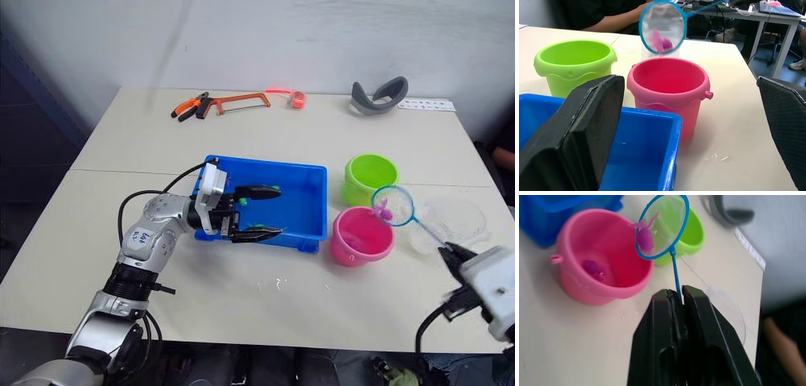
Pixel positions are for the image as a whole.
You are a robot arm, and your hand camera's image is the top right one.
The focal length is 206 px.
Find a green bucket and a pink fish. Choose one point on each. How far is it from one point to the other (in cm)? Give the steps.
Green bucket: at (573, 66), depth ≈ 30.4 cm
Pink fish: at (659, 42), depth ≈ 32.7 cm
Offset across the image ≈ 13.0 cm
Depth offset = 32.7 − 30.4 = 2.3 cm
Total distance = √(offset across the image² + depth offset²) = √(13.0² + 2.3²) = 13.2 cm
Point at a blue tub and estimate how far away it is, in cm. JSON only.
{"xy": [650, 149], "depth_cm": 25.0}
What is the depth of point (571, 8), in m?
0.876
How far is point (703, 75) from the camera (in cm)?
31.4
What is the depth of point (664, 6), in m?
0.314
